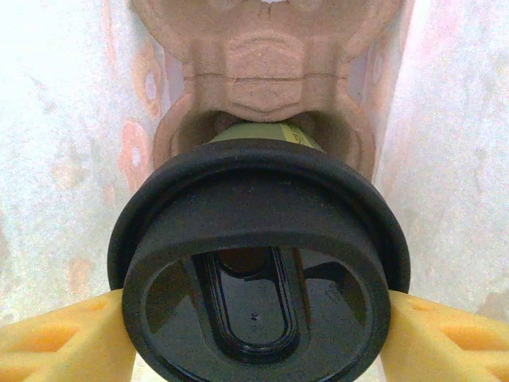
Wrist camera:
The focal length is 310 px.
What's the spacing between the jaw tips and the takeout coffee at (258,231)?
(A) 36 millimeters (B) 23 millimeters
A
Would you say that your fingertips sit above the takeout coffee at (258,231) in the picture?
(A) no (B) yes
A
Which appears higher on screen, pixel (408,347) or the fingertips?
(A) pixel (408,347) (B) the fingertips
B
